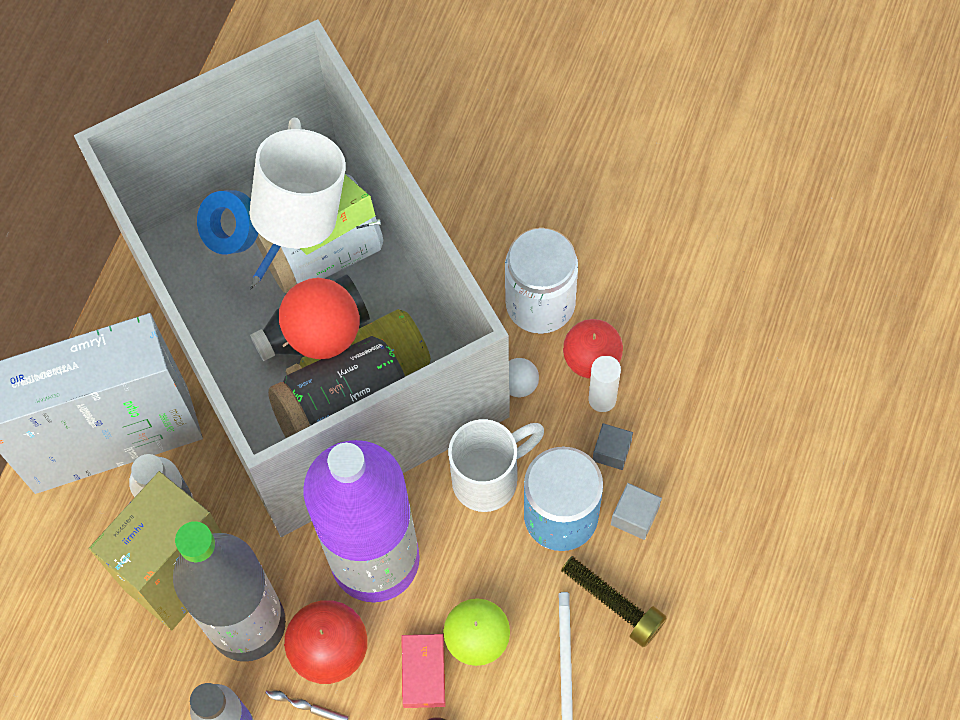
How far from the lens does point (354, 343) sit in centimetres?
174.5

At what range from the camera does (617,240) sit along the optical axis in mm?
1856

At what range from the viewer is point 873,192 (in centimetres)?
187.0

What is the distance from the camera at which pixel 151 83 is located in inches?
117.73

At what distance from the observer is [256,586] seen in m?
1.535

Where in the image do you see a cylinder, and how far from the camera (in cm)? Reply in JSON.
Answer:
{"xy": [604, 383], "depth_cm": 170.9}

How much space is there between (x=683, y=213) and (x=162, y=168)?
0.546 metres

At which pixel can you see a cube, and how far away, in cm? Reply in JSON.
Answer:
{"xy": [612, 446], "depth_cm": 173.8}

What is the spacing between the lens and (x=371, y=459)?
148.4 cm

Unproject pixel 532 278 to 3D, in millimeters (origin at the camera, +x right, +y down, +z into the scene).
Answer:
(51, -80, 1717)

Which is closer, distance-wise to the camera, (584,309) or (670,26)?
(584,309)

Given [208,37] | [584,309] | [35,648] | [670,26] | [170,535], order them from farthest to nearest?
[208,37]
[670,26]
[584,309]
[35,648]
[170,535]

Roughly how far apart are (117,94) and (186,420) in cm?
139.7

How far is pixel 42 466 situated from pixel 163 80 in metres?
1.413

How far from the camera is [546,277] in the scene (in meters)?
1.717

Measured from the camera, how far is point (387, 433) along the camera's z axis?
1642 mm

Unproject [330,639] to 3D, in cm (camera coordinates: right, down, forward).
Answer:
(-13.9, 26.0, 163.3)

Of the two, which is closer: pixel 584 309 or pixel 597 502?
pixel 597 502

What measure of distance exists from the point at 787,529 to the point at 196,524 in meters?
0.614
